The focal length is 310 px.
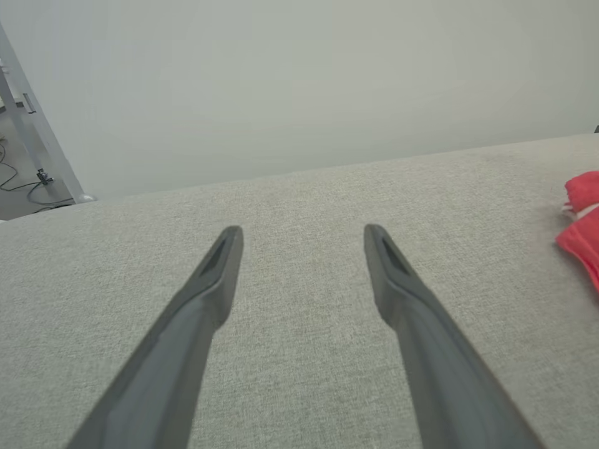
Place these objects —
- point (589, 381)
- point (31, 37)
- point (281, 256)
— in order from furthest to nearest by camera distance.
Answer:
point (31, 37) → point (281, 256) → point (589, 381)

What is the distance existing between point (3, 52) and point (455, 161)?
0.673m

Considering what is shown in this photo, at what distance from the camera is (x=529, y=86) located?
53.8 centimetres

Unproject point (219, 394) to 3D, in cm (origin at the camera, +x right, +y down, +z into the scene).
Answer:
(-4.3, 9.1, 16.4)

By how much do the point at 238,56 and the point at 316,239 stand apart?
34.2 centimetres

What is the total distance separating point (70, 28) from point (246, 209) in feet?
1.332

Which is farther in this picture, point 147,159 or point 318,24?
point 147,159

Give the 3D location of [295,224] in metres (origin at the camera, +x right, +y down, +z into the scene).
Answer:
(-0.003, 0.000, 0.278)

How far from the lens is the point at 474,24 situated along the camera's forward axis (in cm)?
46.5

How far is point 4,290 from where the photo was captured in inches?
9.35

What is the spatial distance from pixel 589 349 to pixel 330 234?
0.177 meters

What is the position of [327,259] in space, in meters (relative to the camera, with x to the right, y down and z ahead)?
(0.022, 0.027, 0.238)

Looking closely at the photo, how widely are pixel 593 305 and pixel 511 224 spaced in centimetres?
8.4

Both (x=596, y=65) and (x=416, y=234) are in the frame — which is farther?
(x=596, y=65)

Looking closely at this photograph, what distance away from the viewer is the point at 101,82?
460 millimetres

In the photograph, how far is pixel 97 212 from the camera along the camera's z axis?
1.071 feet

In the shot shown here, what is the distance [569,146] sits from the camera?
384 mm

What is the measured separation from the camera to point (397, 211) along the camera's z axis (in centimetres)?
28.4

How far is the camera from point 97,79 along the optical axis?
457 mm

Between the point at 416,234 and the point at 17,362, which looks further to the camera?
the point at 416,234

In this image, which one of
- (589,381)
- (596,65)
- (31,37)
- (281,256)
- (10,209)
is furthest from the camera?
(10,209)

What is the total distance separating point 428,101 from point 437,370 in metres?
0.560

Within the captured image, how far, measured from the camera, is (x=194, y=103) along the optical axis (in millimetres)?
485
